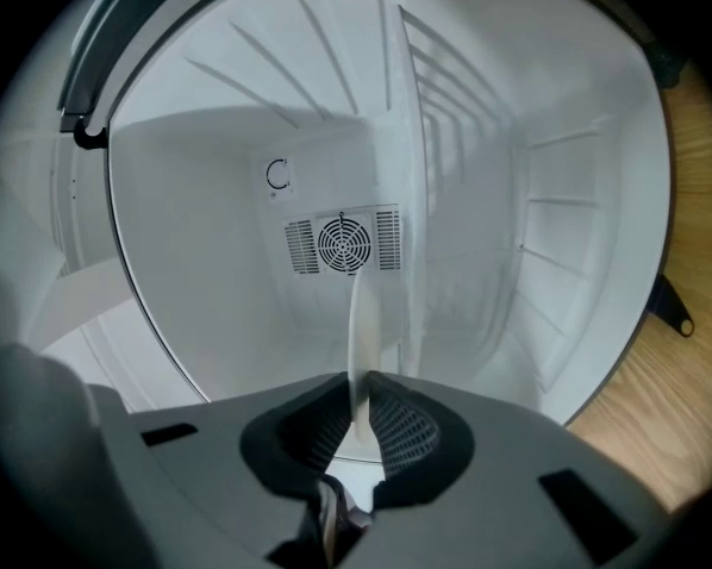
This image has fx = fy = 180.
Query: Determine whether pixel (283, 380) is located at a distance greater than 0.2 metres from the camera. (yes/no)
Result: yes
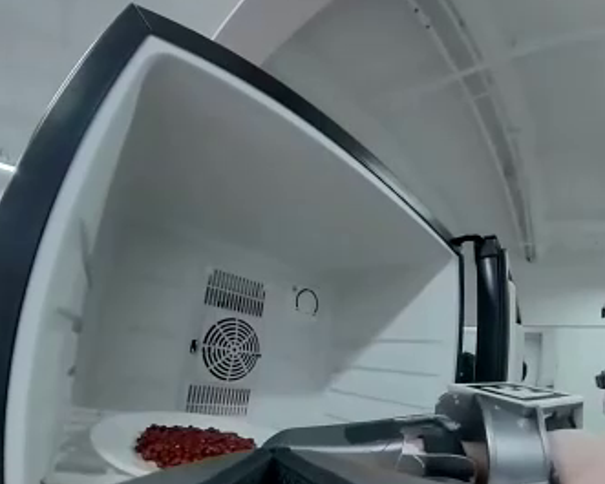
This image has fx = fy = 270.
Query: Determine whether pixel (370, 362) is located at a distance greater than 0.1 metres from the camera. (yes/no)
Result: yes
